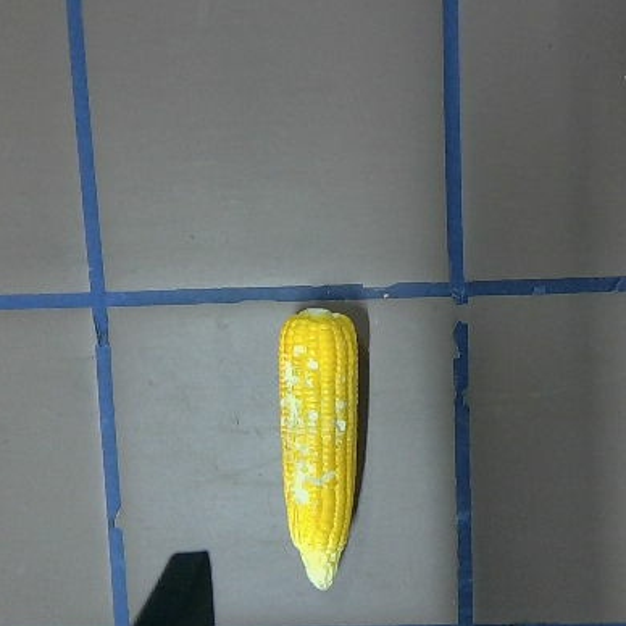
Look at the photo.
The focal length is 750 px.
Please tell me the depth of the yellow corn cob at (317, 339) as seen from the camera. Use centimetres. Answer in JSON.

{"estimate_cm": 44.9}

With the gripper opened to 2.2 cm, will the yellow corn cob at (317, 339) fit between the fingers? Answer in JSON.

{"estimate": false}

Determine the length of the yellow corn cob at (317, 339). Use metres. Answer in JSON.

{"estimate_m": 0.184}

